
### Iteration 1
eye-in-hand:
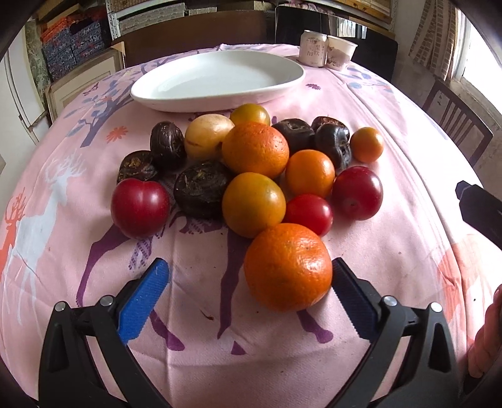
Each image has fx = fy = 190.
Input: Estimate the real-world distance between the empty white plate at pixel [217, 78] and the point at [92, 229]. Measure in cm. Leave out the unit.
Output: 28.1

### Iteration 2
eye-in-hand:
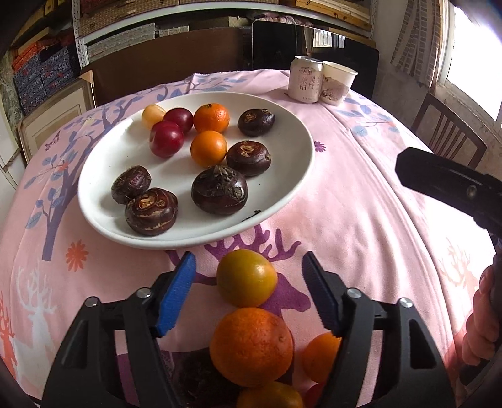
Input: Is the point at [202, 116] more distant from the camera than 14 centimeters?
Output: yes
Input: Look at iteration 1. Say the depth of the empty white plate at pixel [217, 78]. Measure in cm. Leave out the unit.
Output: 26.3
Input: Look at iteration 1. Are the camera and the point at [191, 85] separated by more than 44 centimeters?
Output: no

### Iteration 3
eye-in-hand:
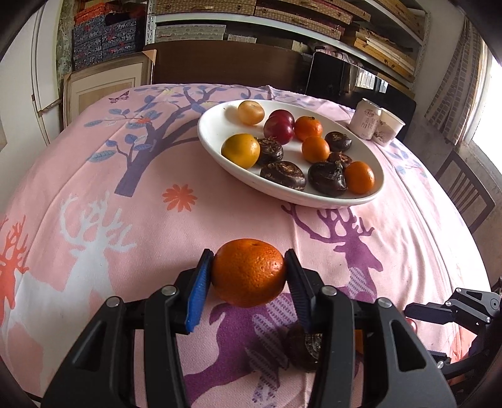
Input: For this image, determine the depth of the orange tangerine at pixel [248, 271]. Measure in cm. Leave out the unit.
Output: 9.7
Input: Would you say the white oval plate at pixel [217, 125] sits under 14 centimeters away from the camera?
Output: no
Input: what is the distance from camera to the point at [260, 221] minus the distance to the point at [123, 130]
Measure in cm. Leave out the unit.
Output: -7.2

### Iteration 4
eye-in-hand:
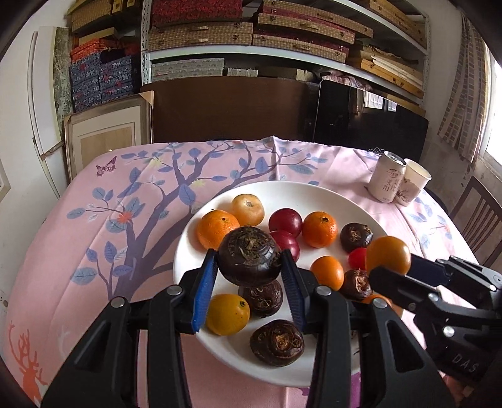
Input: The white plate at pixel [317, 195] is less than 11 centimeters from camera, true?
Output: no
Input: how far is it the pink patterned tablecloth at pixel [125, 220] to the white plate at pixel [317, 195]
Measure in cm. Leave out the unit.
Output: 28.5
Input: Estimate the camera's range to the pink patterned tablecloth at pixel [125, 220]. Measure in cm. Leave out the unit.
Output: 24.2
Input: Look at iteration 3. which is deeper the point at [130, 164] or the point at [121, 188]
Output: point at [130, 164]
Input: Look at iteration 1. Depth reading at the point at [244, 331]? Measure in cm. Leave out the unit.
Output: 9.2
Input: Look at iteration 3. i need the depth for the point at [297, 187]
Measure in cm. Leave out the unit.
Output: 16.9
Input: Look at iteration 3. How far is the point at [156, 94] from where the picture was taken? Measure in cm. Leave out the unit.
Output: 35.0
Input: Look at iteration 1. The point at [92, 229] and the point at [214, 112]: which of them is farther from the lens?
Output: point at [214, 112]
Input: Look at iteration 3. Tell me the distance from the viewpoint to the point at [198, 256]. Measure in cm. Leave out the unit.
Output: 13.8
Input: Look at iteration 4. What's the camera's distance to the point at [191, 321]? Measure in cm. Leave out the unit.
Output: 6.4
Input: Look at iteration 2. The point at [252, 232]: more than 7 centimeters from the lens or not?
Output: yes
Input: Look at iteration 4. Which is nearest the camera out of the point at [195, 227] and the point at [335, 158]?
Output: point at [195, 227]
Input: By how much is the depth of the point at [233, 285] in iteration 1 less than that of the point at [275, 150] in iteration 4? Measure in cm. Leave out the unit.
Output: 30.1
